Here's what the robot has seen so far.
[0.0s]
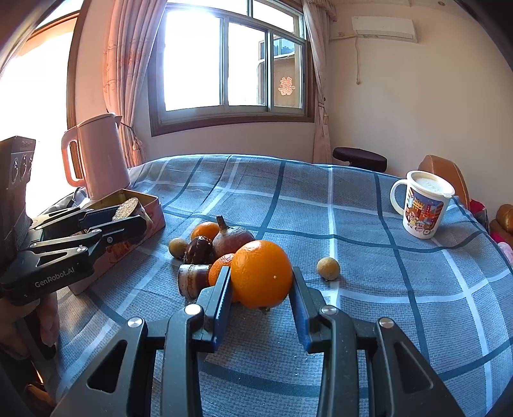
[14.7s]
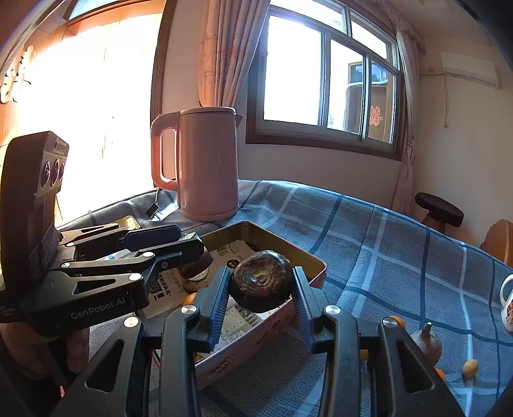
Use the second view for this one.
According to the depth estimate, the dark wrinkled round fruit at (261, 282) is 4.0 inches from the camera.
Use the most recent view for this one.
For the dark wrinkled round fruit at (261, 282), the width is 1.5 inches.
